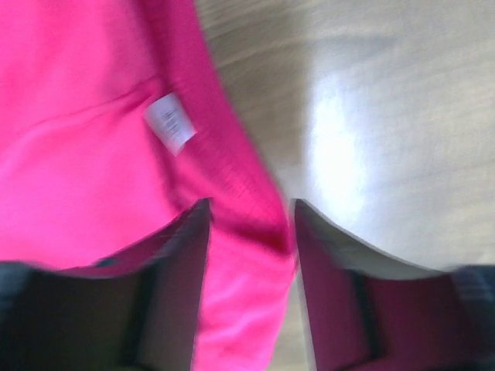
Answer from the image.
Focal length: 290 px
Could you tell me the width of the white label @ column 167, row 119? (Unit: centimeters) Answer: 2.3 centimeters
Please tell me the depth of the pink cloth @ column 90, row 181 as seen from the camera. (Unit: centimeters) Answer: 20.3 centimeters
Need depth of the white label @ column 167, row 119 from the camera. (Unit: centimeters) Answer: 17.8 centimeters
